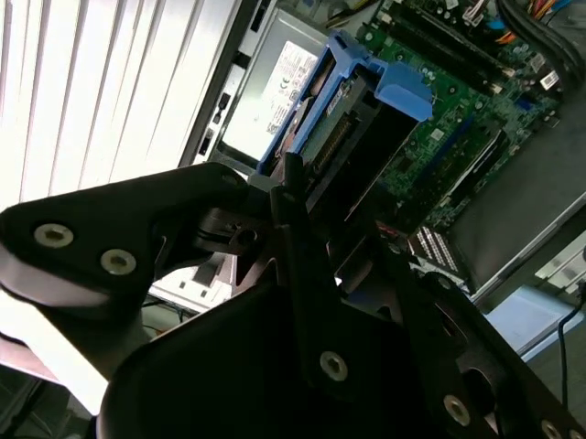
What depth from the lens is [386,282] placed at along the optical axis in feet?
0.349

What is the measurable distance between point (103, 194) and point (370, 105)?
8.9 cm

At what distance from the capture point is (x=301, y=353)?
0.218 feet

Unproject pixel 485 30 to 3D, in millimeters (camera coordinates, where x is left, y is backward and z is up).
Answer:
(-201, -371, 194)

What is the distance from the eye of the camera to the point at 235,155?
33.0cm

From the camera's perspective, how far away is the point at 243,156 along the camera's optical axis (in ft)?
1.082

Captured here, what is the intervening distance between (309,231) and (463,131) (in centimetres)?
40.0

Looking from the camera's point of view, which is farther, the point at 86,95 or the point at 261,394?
the point at 86,95

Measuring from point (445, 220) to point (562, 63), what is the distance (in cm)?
23.4

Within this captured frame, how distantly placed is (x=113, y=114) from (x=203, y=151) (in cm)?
24.2

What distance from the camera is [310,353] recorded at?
67 mm

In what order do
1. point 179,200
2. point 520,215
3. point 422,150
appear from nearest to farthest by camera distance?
point 179,200
point 520,215
point 422,150

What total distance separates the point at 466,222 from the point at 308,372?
483 mm

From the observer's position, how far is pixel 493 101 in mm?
425

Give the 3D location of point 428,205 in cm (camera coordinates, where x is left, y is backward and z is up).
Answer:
(-16.3, -43.4, 1.5)

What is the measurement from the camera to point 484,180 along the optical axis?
477 mm

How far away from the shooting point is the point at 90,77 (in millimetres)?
456

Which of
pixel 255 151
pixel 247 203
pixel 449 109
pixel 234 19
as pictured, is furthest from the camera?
pixel 449 109

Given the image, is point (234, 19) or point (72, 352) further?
point (234, 19)

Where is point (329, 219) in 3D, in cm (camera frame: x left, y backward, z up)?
(-1.4, -14.2, -0.1)

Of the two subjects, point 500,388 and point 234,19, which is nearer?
point 500,388

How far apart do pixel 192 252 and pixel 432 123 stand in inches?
16.30

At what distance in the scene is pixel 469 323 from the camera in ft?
0.353
